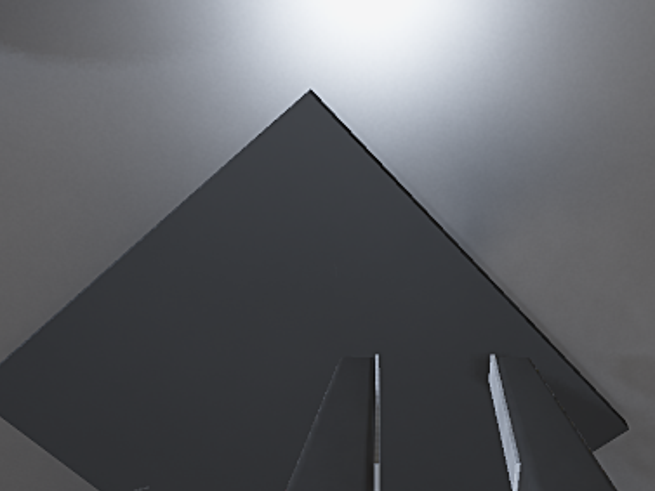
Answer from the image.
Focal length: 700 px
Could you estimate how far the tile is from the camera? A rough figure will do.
6 inches.

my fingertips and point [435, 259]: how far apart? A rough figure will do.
1 inch.

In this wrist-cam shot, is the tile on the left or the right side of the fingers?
Left.

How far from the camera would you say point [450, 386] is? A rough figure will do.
6 inches.

